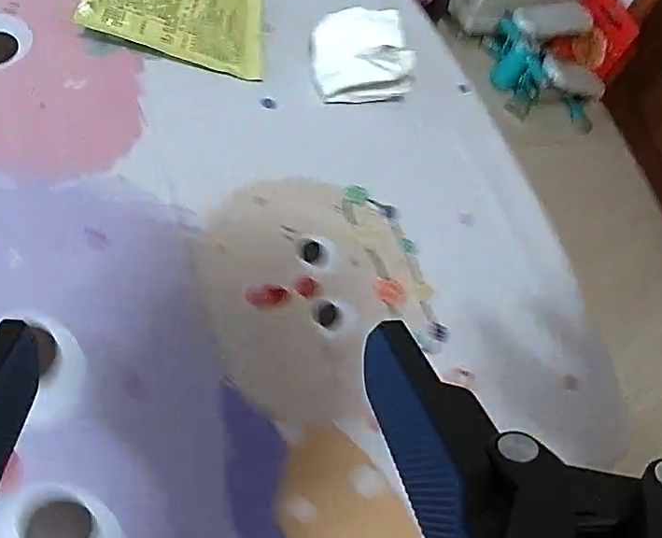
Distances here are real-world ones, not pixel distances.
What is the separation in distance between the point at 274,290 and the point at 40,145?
180 mm

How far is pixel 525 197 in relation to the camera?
476mm

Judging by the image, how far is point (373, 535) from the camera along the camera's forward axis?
30.9 centimetres

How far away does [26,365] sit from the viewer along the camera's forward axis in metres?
0.10

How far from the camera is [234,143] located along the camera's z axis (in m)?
0.39

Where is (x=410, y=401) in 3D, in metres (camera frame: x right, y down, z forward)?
(0.015, 0.024, 0.101)

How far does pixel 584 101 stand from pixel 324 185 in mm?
1683

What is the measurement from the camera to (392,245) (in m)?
0.40

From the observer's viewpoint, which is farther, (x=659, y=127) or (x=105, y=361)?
(x=659, y=127)

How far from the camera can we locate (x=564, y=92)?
167.1cm

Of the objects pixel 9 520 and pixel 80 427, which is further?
pixel 80 427

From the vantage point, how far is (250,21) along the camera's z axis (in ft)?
1.44

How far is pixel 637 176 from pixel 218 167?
5.906ft

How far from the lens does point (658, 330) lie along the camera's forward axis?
1.47 m

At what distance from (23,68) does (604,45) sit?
6.010 ft

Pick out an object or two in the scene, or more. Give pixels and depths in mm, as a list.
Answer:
- yellow wrapper [175,10]: 389 mm

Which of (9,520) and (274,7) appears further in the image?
(274,7)

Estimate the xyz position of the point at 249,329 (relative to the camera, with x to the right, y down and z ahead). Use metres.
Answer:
(-0.047, 0.036, 0.335)
